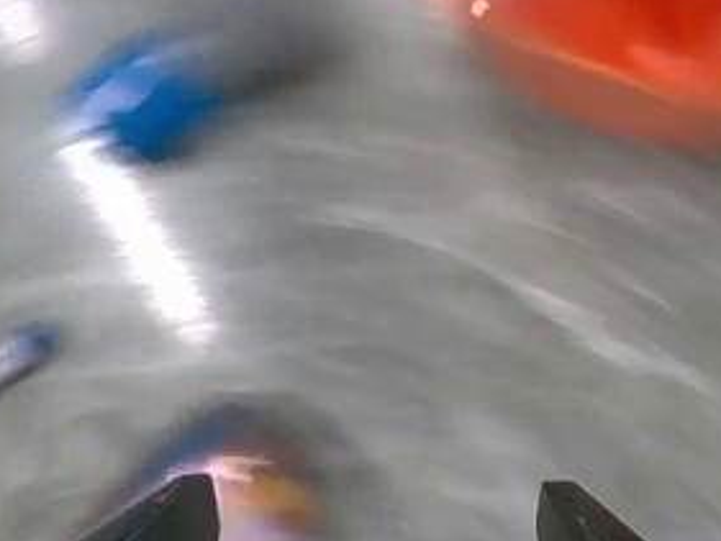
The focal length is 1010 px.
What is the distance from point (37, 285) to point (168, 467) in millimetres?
85

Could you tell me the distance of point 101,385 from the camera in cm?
30.6

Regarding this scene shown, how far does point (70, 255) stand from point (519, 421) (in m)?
0.143

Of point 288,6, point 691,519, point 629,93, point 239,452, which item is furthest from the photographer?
point 288,6

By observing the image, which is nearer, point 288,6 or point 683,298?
point 683,298

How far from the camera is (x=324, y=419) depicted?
0.964 feet

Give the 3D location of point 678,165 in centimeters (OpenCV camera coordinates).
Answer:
(8.8, -2.9, 27.9)

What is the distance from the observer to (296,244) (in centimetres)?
29.7

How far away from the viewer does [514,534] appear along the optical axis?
283mm

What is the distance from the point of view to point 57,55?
0.311 m

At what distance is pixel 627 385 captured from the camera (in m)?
0.279

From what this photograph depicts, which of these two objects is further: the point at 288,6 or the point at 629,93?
the point at 288,6

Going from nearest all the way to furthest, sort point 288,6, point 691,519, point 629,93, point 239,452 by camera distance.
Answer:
point 629,93 < point 239,452 < point 691,519 < point 288,6

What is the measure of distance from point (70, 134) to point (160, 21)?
43mm

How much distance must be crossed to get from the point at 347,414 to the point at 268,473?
0.047m

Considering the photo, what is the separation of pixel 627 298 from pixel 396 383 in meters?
0.070

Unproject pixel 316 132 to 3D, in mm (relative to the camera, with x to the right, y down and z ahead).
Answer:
(-12, -39, 297)

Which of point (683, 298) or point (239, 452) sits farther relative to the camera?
point (683, 298)

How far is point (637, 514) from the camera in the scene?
0.911 ft

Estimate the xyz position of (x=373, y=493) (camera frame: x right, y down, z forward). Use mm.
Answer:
(4, 65, 291)

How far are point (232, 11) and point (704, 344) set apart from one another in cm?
16.5

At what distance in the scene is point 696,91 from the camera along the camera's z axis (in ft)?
0.626

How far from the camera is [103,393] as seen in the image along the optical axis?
1.003ft
